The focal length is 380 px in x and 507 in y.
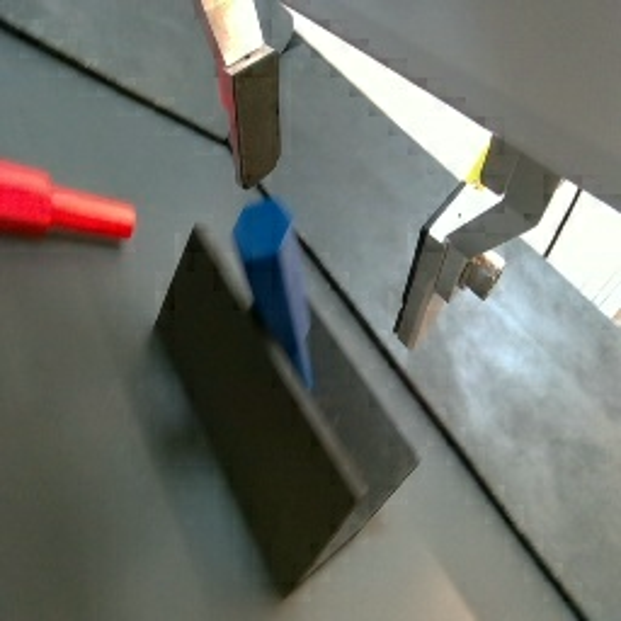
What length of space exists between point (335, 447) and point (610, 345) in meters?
0.362

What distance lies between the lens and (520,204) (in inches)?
3.44

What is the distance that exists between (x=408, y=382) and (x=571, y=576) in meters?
0.162

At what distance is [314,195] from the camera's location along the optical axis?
0.461 metres

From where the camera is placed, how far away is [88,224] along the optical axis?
20.1cm

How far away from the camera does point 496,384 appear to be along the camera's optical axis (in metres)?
0.350

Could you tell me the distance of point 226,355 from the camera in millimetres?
166

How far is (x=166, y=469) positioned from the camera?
5.89 inches

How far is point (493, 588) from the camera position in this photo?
23.6 centimetres

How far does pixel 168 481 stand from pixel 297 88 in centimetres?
50.0

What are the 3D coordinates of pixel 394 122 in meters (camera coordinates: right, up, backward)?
(0.120, 0.189, -0.501)

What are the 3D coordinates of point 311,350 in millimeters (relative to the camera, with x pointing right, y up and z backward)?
(5, -17, -228)

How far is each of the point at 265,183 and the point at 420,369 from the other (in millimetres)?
255

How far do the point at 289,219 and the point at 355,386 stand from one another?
0.103 metres

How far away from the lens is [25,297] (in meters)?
0.160

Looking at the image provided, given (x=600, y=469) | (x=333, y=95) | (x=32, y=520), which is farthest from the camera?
(x=333, y=95)

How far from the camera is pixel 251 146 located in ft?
0.498

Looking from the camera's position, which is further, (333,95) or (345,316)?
(333,95)

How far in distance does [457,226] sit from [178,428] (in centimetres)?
12.9

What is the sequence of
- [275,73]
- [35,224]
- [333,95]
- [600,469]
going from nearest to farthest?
[275,73] → [35,224] → [600,469] → [333,95]

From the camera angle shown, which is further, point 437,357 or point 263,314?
point 437,357

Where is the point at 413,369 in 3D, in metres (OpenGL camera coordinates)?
(0.105, -0.040, -0.361)

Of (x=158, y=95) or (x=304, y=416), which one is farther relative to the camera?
(x=158, y=95)
